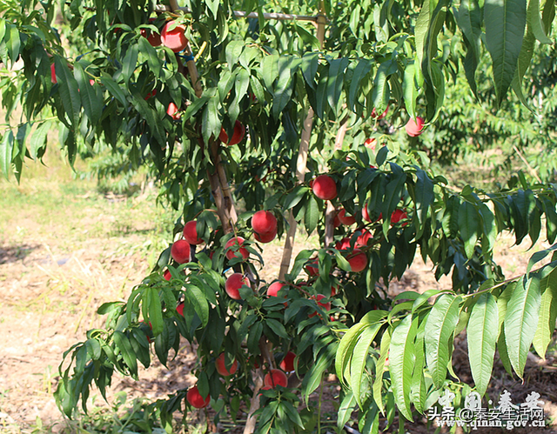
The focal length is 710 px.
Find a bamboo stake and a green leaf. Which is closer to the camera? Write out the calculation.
Bamboo stake: at (302, 161), depth ≈ 183.6 cm
Green leaf: at (403, 363), depth ≈ 107.1 cm
Comparison: 107.1 < 183.6
Answer: green leaf
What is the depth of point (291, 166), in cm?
184.8
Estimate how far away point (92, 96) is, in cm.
134.8
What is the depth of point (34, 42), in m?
1.320
